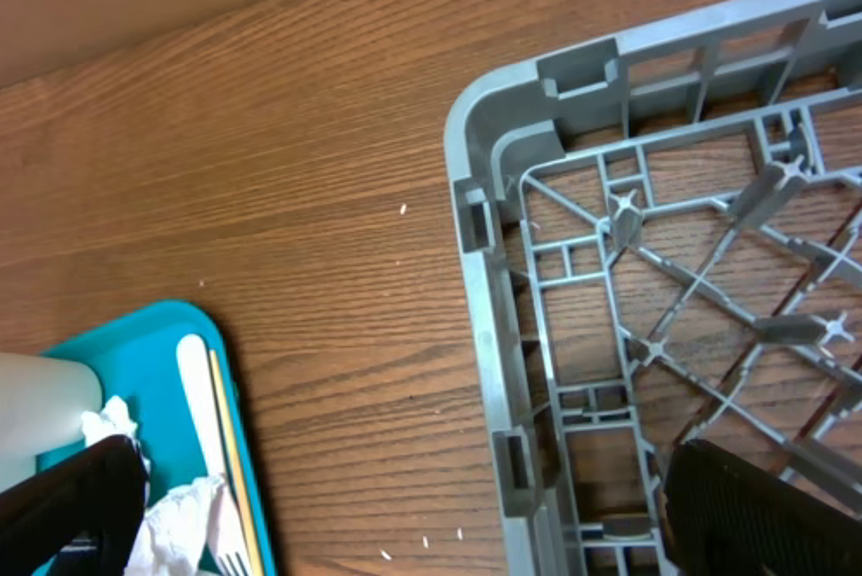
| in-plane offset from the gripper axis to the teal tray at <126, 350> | Left by 7.8 inches, down by 5.9 inches. |
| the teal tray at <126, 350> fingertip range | 14.2 inches. |
